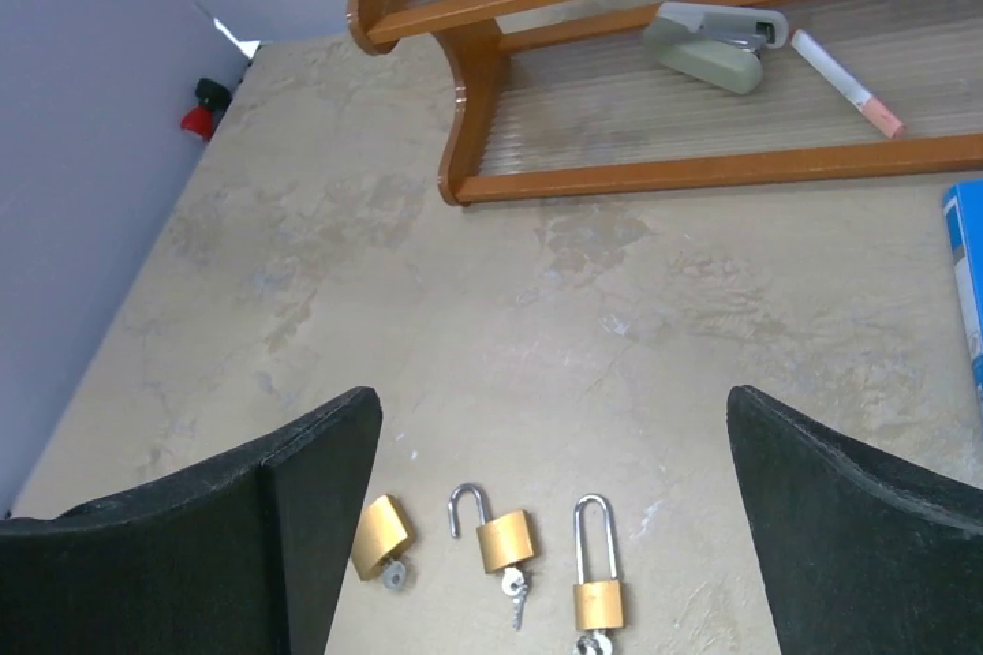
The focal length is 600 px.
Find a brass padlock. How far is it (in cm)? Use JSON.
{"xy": [384, 532], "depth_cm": 42.5}
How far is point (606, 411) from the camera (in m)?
0.41
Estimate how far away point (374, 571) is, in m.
0.42
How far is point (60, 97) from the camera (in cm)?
67.3
